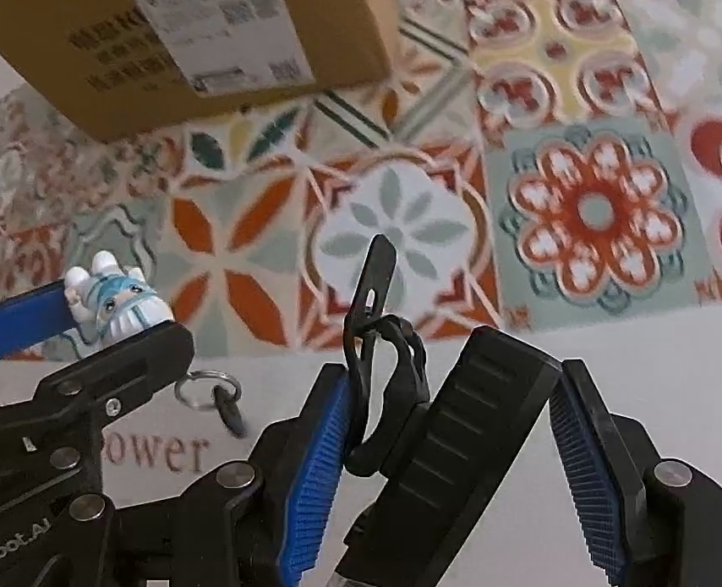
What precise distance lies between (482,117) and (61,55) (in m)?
0.249

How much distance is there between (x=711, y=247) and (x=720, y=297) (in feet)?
0.076

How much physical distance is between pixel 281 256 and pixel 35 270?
0.692 ft

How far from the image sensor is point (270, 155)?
283 mm

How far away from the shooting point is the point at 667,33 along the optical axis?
0.227 meters

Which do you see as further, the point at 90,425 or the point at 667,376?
the point at 667,376

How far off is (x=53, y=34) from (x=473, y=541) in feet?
1.075

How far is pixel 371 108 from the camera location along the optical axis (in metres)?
0.271

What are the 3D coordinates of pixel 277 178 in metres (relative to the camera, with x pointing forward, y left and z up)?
(0.274, 0.046, 0.060)

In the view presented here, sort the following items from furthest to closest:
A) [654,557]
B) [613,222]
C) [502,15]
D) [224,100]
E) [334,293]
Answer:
1. [224,100]
2. [502,15]
3. [334,293]
4. [613,222]
5. [654,557]

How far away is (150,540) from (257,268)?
19.3 centimetres

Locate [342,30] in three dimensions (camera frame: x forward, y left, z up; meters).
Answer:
(0.237, 0.013, 0.129)

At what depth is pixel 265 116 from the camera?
296 millimetres

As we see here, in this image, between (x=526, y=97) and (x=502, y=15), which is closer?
(x=526, y=97)

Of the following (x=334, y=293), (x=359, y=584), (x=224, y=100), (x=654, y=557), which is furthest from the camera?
(x=224, y=100)

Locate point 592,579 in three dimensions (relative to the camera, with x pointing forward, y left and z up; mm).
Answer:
(164, -82, -113)

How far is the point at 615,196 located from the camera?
0.687 ft

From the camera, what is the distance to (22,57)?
24.7 cm

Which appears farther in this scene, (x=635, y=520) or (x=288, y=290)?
(x=288, y=290)

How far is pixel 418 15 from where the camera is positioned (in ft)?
0.945

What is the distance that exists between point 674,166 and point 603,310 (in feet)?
0.263

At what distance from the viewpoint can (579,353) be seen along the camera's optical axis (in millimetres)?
194

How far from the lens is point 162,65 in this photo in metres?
0.264
